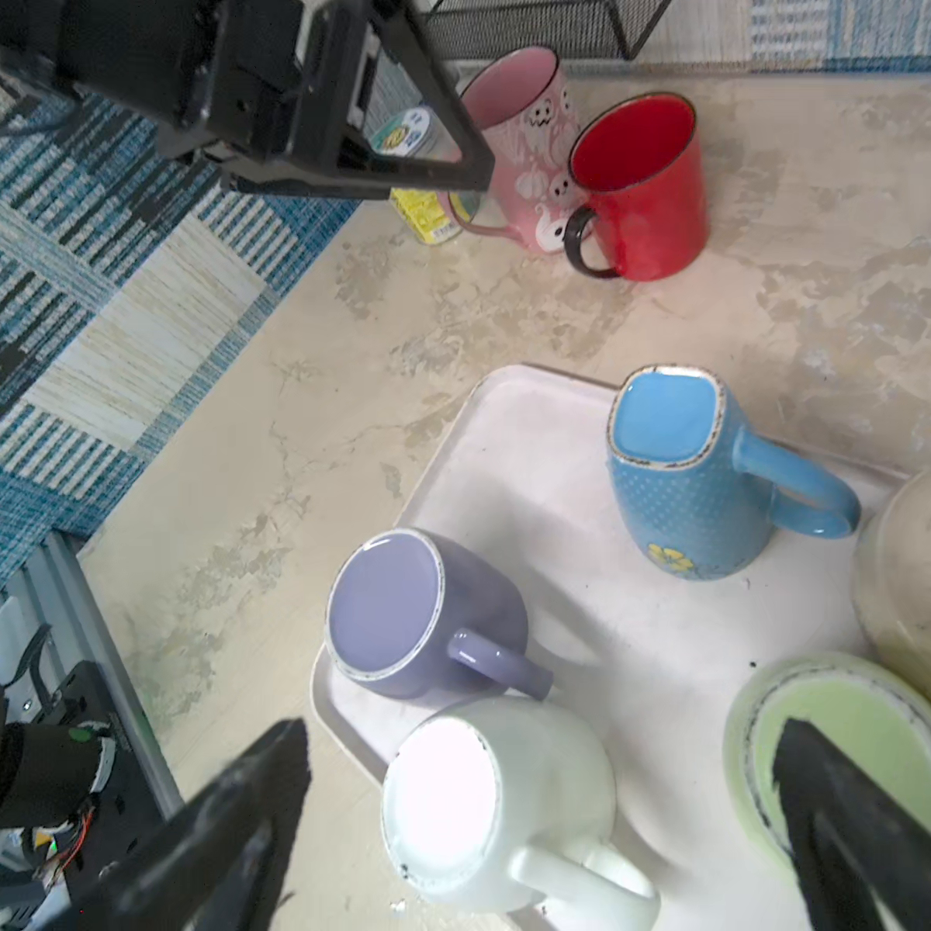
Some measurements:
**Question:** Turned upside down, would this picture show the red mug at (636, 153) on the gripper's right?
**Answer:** no

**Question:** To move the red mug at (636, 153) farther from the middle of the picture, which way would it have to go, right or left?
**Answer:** right

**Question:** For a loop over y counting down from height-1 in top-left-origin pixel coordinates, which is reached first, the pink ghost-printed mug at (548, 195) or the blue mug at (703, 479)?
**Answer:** the blue mug

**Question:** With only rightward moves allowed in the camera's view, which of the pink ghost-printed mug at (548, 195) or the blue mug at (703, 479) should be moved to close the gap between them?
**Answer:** the pink ghost-printed mug

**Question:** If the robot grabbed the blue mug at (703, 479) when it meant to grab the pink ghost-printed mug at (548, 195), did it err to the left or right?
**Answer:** right

